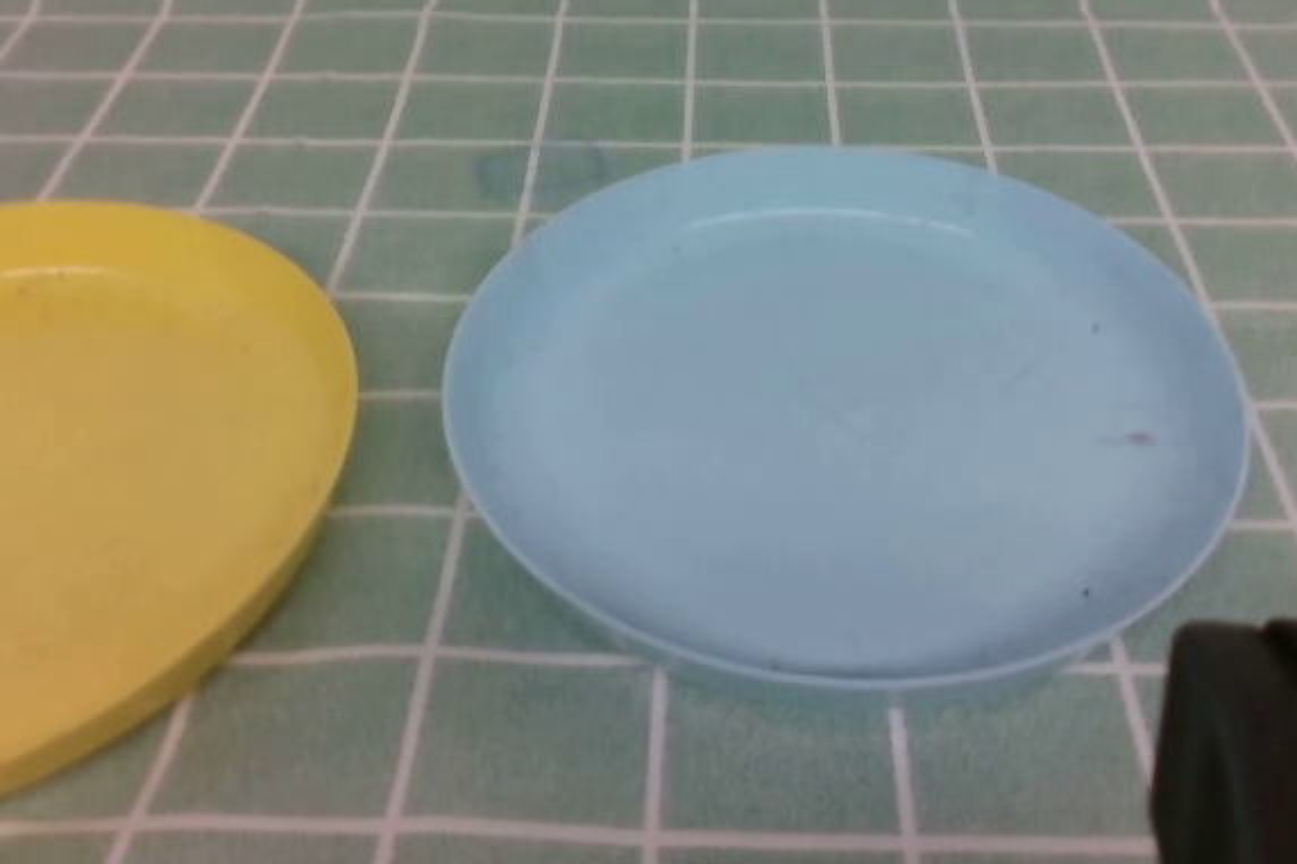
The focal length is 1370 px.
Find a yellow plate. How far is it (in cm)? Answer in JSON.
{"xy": [177, 375], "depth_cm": 34.8}
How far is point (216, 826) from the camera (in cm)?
26.2
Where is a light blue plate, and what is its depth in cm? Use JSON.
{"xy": [833, 420], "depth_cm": 34.0}
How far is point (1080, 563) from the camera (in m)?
0.31
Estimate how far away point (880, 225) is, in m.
0.40
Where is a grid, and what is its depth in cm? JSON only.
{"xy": [370, 91], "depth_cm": 44.8}
